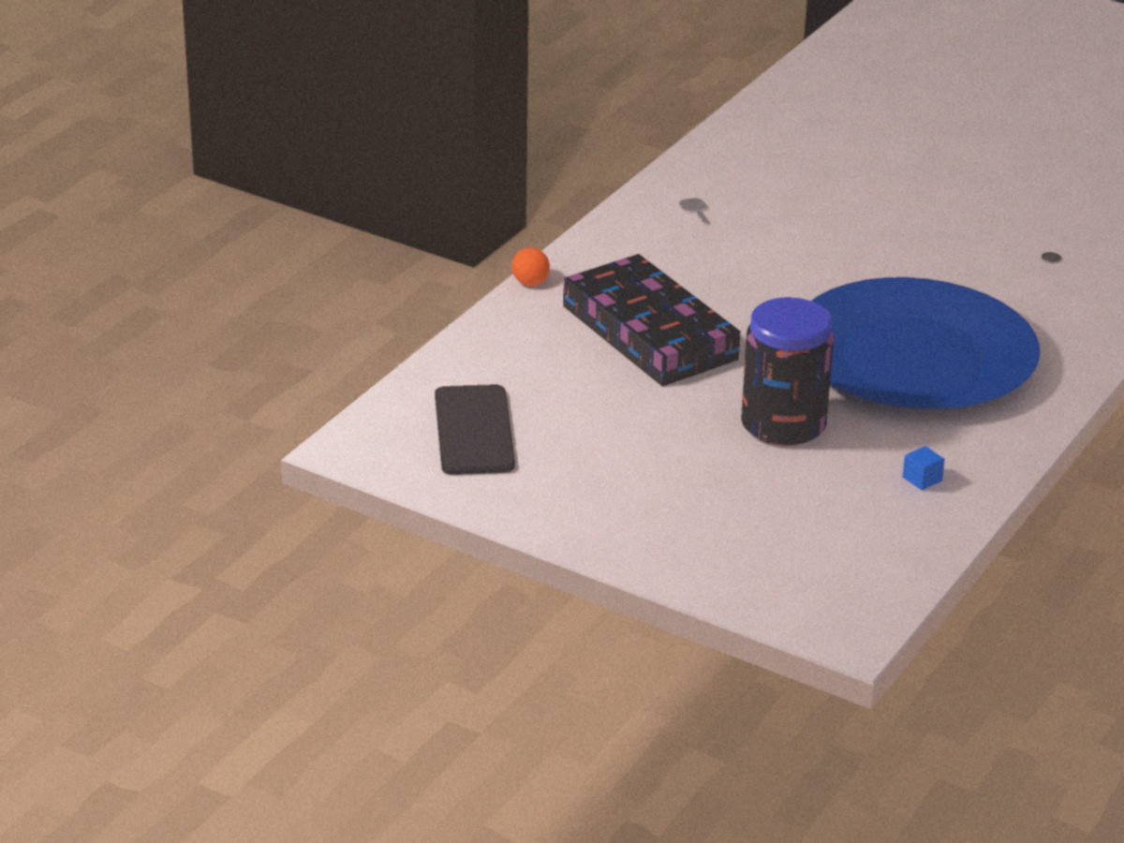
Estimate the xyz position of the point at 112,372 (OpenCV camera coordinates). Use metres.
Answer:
(-0.625, -0.068, 3.860)

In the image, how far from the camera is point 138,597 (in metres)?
3.435

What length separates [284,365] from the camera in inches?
152.79

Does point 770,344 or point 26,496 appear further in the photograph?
point 26,496

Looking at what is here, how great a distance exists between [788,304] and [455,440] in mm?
341

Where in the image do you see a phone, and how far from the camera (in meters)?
[474,429], 2.647 meters

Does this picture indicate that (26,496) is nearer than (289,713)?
No

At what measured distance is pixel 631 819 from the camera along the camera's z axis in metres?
3.111

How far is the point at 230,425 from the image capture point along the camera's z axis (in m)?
3.754

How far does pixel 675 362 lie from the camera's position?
2.722 m

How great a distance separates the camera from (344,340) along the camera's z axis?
12.922 feet

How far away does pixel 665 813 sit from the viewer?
311.9 centimetres

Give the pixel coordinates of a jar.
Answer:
(787, 371)

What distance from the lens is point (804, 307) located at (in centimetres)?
262.3

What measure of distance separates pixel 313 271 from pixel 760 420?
1.580 m

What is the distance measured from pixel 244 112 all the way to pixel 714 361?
163.8 centimetres

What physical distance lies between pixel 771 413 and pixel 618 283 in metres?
0.278

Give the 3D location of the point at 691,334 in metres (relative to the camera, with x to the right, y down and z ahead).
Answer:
(0.128, -0.086, 2.743)

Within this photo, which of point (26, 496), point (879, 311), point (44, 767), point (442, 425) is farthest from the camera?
point (26, 496)
